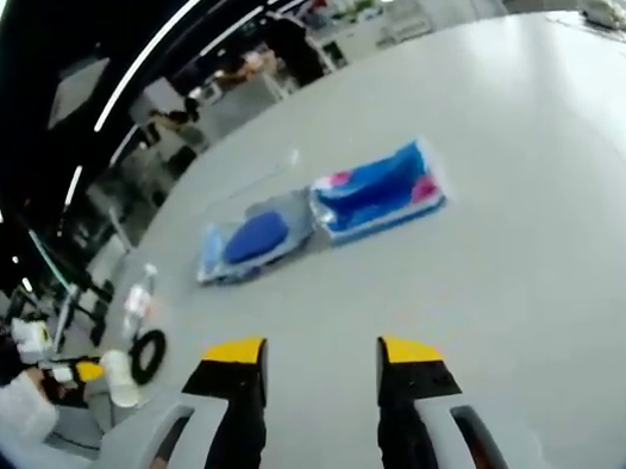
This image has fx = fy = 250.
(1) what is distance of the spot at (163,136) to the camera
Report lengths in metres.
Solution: 2.817m
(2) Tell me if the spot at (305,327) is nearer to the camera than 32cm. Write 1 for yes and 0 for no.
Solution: 1
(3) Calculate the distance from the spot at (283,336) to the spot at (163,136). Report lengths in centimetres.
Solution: 357.8cm
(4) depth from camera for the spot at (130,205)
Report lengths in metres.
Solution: 4.045m
